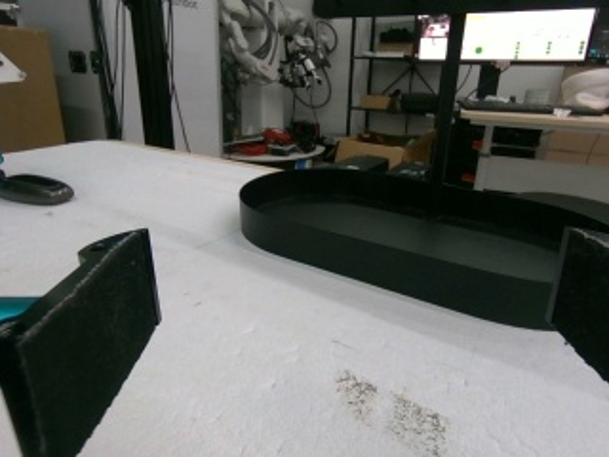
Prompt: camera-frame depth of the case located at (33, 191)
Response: Approx. 39.6 cm

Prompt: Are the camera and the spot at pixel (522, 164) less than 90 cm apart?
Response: Nope

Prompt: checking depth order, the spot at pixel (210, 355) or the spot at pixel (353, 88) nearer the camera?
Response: The spot at pixel (210, 355)

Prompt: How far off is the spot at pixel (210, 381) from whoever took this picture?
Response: Approx. 18.6 cm

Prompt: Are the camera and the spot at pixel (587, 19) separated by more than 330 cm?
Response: Nope

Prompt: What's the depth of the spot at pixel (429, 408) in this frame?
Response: Approx. 17.3 cm

